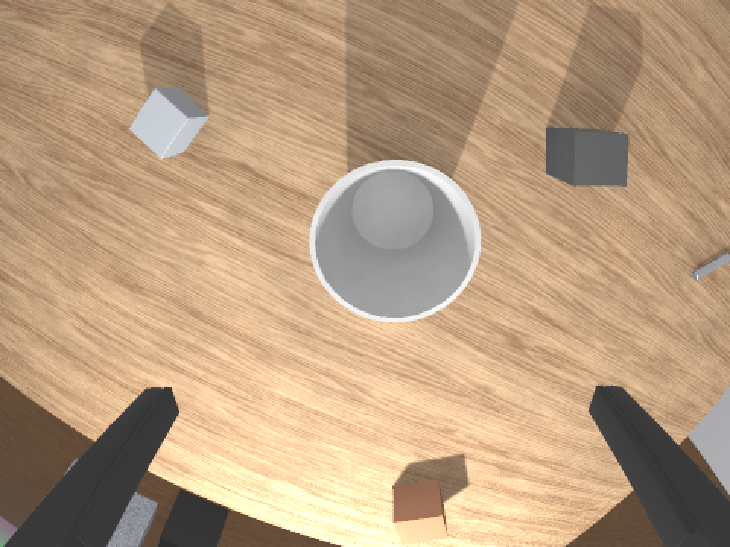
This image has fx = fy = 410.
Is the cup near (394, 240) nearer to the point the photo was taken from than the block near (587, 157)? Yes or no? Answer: No
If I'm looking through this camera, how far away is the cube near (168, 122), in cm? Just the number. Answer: 23.1
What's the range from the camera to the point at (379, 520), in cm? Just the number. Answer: 42.4
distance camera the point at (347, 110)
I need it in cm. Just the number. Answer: 25.7
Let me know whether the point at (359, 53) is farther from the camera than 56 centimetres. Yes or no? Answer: No
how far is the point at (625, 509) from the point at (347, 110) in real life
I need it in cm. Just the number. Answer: 250.3
